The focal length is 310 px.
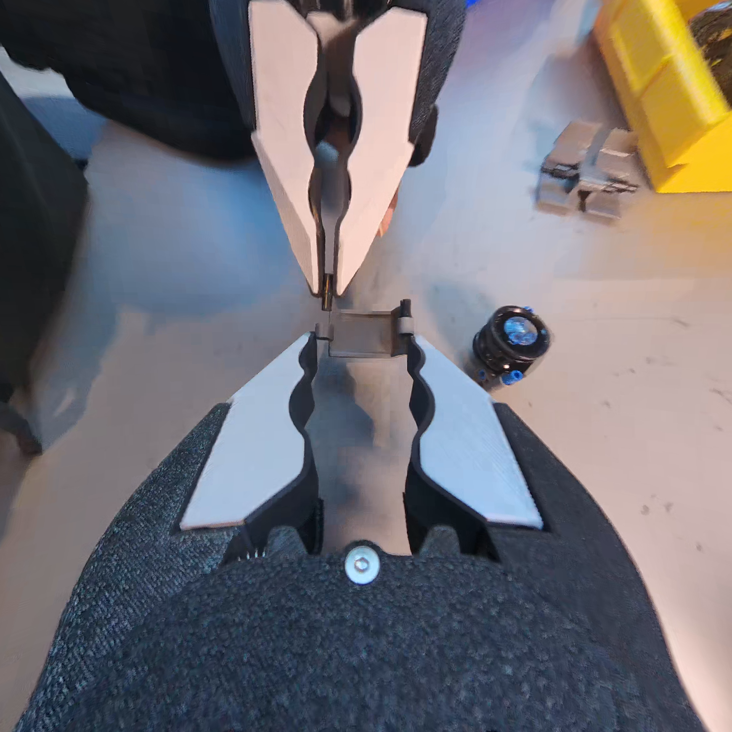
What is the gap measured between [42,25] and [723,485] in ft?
1.643

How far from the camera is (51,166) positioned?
0.603ft

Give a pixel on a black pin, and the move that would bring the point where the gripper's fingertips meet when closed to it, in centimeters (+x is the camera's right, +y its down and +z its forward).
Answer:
(405, 307), offset (1.8, -1.2, -1.4)

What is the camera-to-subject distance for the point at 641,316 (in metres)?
0.189

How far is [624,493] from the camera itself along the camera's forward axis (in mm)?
159

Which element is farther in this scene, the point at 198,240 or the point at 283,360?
the point at 198,240

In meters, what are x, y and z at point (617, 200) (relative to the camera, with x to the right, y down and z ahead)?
(0.173, -0.114, 0.211)

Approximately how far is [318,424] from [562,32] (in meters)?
0.392

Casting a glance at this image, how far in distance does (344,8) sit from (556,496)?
180 mm

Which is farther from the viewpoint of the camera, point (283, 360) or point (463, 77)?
point (463, 77)

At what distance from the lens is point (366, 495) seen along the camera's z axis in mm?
158

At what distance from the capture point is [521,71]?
0.253 metres

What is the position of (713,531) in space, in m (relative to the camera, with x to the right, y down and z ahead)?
(0.173, 0.082, 0.153)

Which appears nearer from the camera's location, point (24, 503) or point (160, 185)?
point (24, 503)

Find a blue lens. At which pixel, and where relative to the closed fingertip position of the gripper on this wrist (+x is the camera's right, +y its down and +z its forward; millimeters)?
[521,330], offset (75, -3, -5)

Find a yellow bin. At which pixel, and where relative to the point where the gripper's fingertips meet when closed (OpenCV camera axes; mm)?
(673, 99), offset (184, -145, 31)

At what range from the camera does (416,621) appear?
4.5 cm

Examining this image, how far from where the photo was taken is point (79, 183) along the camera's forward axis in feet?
0.667

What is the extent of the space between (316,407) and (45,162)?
8.50 inches

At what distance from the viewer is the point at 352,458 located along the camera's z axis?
163 mm
